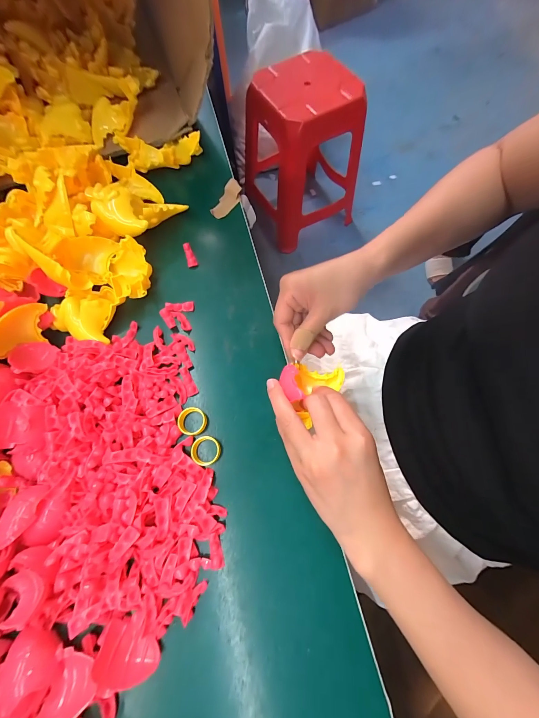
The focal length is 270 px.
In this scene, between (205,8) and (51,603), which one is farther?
(205,8)

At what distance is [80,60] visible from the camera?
375mm

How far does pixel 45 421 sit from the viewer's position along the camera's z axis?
23.2 cm

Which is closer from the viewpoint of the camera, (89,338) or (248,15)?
(89,338)

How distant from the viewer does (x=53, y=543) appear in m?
0.221

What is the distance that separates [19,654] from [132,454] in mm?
150

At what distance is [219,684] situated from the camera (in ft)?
0.921

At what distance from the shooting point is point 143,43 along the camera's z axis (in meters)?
0.436

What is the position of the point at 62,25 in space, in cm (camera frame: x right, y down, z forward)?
(-29.3, -47.3, 38.8)

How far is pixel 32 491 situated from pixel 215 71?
127.2 cm

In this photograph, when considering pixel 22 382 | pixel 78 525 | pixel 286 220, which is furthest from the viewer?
pixel 286 220

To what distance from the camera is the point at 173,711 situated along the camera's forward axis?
0.824 ft

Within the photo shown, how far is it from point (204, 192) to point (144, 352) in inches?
9.38

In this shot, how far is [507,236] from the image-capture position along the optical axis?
15.61 inches

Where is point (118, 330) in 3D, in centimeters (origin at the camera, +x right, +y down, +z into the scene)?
(-16.5, -3.2, 30.0)

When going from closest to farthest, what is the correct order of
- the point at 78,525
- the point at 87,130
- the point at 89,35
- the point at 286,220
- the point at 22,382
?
the point at 78,525 → the point at 22,382 → the point at 87,130 → the point at 89,35 → the point at 286,220

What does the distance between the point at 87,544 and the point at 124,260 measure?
0.897 ft

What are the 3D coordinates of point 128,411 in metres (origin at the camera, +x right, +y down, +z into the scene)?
(-0.126, 0.047, 0.245)

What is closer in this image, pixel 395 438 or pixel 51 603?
pixel 51 603

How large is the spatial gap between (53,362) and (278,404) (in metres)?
0.224

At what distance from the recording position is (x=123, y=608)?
215 mm

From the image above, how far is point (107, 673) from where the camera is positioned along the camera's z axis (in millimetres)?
191

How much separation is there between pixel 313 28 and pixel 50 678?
2.285m
